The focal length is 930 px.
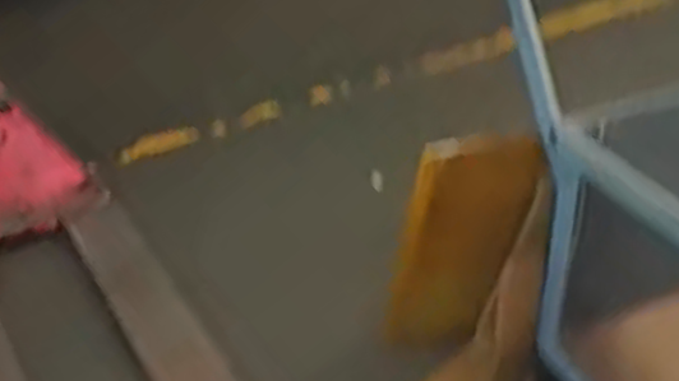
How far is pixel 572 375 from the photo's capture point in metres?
1.734

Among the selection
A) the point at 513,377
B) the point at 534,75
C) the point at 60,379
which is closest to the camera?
the point at 534,75

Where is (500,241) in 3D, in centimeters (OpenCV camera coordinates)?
(29.0, 9.1, 172.5)

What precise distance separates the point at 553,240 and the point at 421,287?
255 mm

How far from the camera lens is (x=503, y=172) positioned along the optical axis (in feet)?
5.381

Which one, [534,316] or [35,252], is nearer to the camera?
[534,316]

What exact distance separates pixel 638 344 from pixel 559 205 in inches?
10.40

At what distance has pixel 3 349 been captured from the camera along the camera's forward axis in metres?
1.952

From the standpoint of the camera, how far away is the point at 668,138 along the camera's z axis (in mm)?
1679

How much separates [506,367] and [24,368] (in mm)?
1005

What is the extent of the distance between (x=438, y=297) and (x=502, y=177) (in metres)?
0.276

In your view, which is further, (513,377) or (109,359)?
(109,359)

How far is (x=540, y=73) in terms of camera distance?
1.617 m

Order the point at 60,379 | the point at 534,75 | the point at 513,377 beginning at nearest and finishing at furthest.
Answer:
the point at 534,75, the point at 513,377, the point at 60,379

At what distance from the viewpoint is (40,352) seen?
1975mm

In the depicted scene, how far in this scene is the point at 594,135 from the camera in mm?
1638

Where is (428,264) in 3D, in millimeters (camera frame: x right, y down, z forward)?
(162, 136, 1748)

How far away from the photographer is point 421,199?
1663mm

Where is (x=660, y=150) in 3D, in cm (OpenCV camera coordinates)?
(56.0, -7.1, 169.1)

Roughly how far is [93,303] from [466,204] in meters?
0.846

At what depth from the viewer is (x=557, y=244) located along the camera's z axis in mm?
1702

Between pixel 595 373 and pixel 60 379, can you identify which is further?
pixel 60 379

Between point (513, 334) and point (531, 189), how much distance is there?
0.958 ft
